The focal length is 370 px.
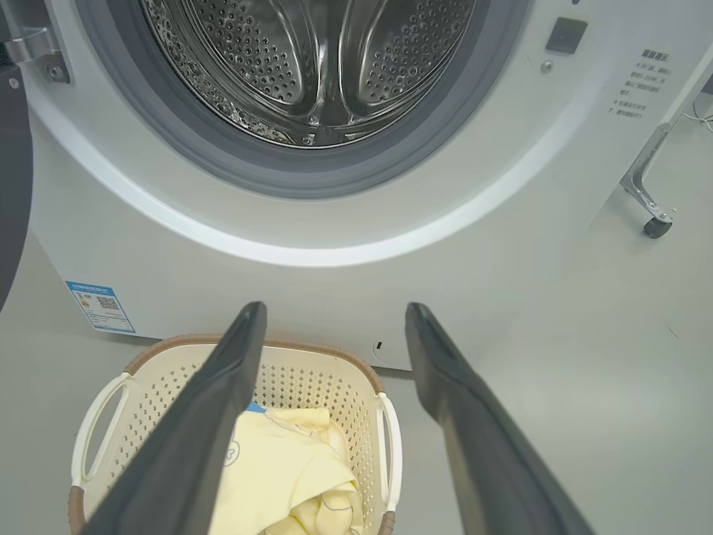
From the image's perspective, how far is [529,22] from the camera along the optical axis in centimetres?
24.9

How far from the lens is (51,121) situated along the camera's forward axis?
0.952 ft

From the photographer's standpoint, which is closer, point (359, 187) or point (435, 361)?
point (435, 361)

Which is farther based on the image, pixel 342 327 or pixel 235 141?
pixel 342 327

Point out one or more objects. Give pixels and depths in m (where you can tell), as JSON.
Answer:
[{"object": "perforated steel drum", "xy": [305, 66]}, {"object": "washing machine door", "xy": [1, 244], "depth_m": 0.252}]

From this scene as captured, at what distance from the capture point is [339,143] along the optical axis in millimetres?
340

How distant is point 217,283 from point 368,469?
0.854 feet

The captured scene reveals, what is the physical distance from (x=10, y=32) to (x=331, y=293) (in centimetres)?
35.6

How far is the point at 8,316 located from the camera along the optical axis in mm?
539

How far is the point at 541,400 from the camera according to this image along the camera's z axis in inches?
22.90

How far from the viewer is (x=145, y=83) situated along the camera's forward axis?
28.0 cm

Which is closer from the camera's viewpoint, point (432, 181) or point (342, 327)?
point (432, 181)

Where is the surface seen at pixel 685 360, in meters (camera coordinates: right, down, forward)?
(0.596, 0.168, 0.681)

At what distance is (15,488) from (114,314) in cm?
22.5

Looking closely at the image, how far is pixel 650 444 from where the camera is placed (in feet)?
1.82

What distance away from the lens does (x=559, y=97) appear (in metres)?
0.28

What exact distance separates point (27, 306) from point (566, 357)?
91.1 centimetres

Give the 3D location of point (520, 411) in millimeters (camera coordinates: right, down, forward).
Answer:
(242, 214, 559)
